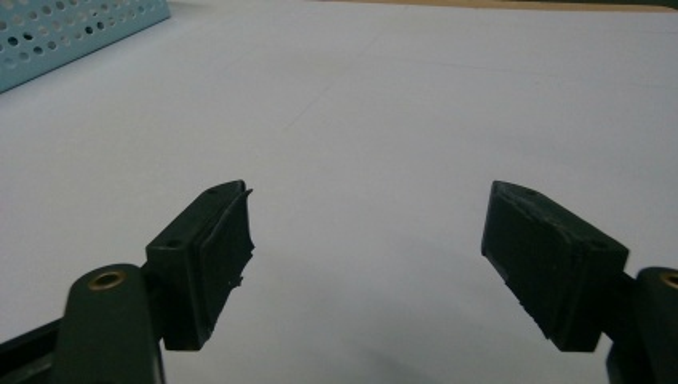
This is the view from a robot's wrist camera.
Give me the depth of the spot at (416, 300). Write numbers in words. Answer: Fourteen centimetres
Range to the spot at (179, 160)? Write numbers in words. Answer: Twenty-three centimetres
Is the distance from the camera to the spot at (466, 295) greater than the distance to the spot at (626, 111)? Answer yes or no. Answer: No
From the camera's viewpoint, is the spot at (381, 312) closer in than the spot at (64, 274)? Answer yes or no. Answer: Yes
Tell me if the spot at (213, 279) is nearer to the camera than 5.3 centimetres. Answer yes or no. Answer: No
